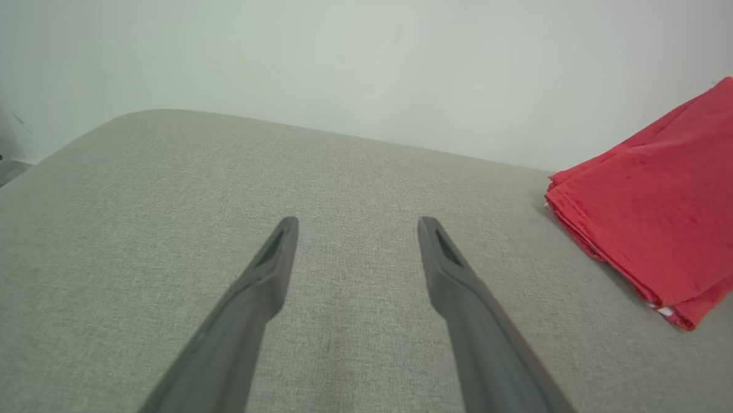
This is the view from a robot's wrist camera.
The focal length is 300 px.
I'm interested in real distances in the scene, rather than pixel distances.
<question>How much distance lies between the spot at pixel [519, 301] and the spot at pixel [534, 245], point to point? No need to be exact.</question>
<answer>8cm</answer>
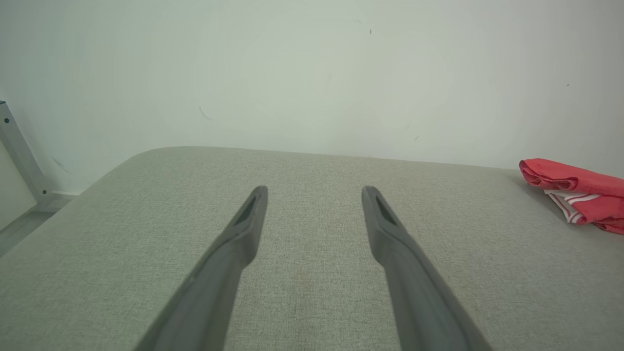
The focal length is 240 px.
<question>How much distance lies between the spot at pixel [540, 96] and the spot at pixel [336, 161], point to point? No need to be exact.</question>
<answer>61cm</answer>
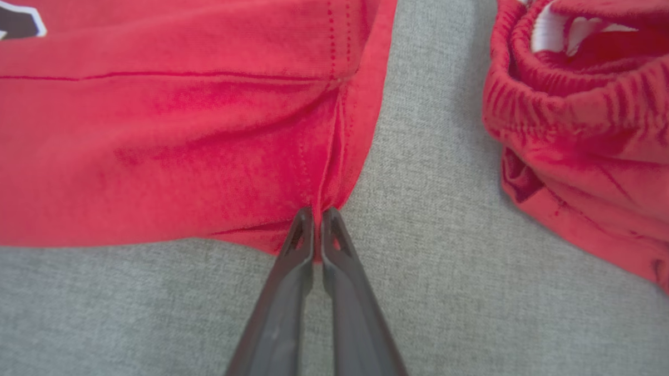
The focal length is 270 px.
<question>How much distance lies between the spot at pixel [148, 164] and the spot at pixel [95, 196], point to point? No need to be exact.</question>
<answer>2cm</answer>
